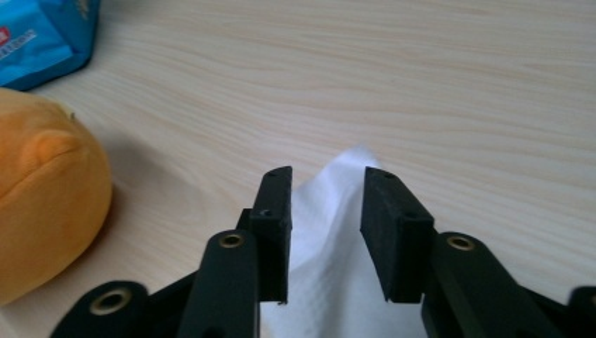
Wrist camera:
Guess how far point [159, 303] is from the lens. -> The camera is 6.2 centimetres from point [159, 303].
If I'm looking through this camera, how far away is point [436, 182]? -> Point [436, 182] sits about 17.5 centimetres away.
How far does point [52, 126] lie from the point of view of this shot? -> Maybe 15.8 centimetres.
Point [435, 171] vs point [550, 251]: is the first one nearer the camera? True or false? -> False.
